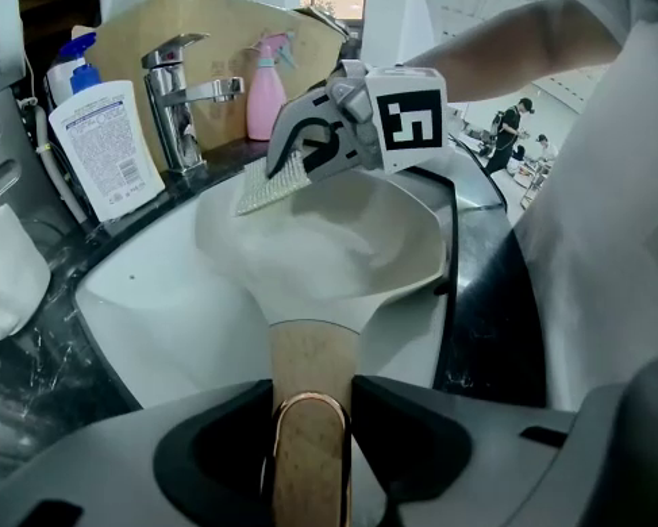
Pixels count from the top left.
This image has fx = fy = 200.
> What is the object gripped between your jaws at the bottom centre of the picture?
A wooden pan handle
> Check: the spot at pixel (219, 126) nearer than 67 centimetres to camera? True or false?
true
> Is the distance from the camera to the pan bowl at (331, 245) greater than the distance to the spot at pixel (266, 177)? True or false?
true
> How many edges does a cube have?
Twelve edges
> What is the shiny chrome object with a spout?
A faucet
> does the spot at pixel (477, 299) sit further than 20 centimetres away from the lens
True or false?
false
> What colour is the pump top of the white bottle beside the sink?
The pump top is blue.
